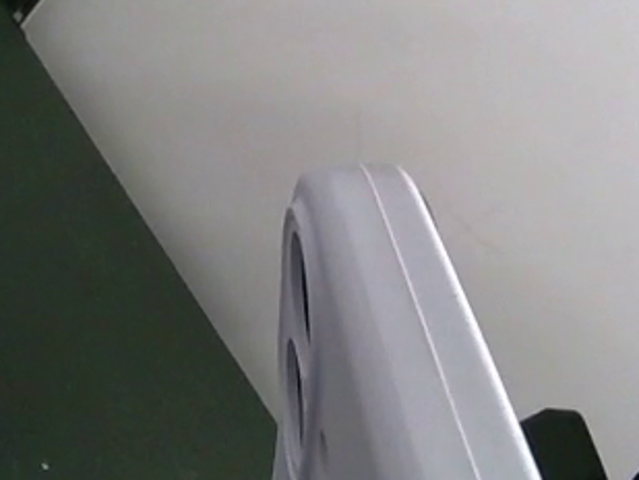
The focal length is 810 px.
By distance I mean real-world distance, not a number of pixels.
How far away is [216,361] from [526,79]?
307 mm

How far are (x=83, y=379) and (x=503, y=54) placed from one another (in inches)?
14.47

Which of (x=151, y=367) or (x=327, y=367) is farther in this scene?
(x=151, y=367)

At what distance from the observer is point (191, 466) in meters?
0.53

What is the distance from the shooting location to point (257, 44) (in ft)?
2.21

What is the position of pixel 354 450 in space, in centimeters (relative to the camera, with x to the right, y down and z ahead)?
(0.3, 1.9, 7.3)

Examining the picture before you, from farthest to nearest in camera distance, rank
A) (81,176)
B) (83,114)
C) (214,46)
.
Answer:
(83,114)
(214,46)
(81,176)

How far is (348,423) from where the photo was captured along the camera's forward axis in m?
0.07

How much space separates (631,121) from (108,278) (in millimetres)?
379

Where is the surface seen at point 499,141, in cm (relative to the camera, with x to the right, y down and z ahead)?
(12.8, -7.1, 60.5)

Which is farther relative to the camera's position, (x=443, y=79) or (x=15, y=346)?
(x=443, y=79)

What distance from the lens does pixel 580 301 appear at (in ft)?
1.95

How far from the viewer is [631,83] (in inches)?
22.22

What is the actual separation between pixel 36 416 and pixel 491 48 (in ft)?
1.31

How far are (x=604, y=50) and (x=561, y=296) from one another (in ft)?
0.56

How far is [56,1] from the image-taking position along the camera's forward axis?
2.473 feet

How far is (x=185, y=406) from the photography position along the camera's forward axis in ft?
1.85

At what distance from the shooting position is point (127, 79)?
28.81 inches

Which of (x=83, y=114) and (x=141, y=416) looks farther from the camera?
(x=83, y=114)

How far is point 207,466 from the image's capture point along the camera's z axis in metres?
0.55

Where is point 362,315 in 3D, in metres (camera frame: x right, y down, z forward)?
(0.004, 0.007, 0.074)

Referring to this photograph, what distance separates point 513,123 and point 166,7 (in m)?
0.32

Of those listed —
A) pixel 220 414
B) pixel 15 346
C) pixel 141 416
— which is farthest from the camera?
pixel 220 414
